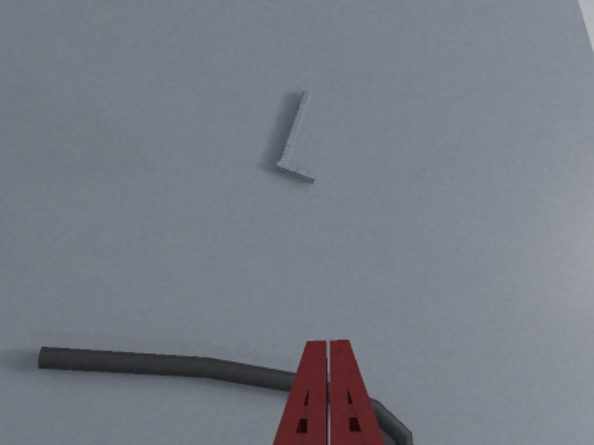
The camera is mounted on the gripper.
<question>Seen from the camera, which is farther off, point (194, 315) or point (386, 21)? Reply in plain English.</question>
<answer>Probably point (386, 21).</answer>
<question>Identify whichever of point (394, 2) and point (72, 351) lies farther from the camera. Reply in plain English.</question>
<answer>Point (394, 2) is deeper.</answer>
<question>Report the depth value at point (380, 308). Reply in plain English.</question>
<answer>Estimated at 223 mm.</answer>
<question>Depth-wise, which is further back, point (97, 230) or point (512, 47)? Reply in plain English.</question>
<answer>Point (512, 47) lies farther out.</answer>
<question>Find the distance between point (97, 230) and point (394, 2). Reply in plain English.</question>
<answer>They're about 181 mm apart.</answer>
